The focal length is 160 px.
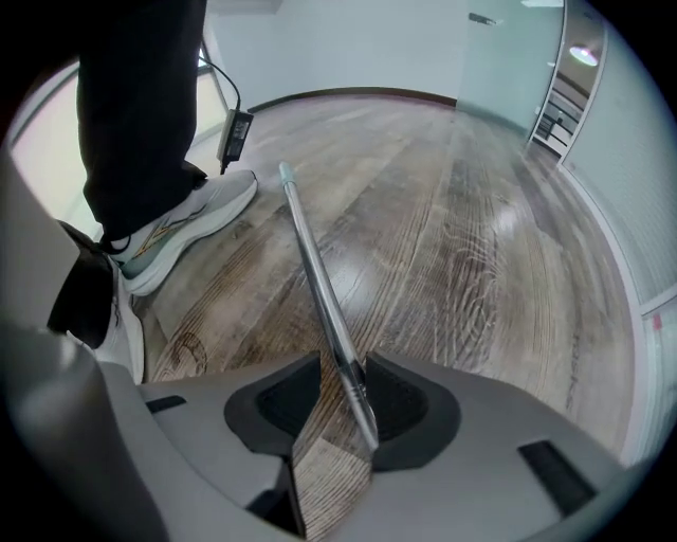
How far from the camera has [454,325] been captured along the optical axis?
0.114 meters

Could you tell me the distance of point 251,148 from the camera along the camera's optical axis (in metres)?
0.386

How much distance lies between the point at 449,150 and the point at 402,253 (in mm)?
359

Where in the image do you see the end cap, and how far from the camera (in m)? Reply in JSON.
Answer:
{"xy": [284, 168], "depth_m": 0.257}

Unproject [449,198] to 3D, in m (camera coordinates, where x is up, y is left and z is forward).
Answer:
(0.106, -0.156, 0.191)

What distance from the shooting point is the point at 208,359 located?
0.112 m

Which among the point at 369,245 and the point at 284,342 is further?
the point at 369,245

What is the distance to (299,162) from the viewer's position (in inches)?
10.78

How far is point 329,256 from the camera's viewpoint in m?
0.156

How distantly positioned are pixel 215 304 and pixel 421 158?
1.327 ft

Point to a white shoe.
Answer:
[185, 228]

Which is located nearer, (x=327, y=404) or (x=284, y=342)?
(x=327, y=404)

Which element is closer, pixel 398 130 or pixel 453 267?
pixel 453 267

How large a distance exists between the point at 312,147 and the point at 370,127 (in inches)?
8.69

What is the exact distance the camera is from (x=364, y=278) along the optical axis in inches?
5.58

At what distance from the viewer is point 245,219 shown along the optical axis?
0.199 m

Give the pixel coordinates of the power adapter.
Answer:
(240, 130)

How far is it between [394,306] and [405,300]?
0.012m

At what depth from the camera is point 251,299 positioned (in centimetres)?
13.9

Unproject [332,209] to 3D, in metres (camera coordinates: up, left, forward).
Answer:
(0.079, 0.009, 0.191)

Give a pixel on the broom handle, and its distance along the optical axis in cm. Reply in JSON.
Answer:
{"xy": [315, 281], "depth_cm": 13.8}
